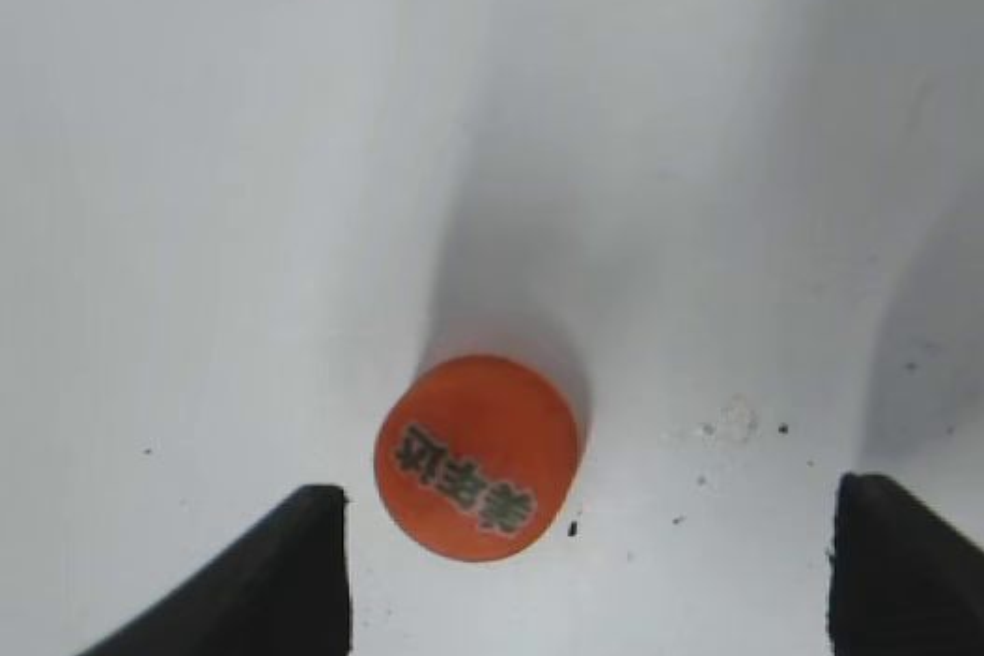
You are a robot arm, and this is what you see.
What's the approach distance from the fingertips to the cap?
0.5 centimetres
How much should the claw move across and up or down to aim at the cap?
1.5 centimetres left, 1.2 centimetres up
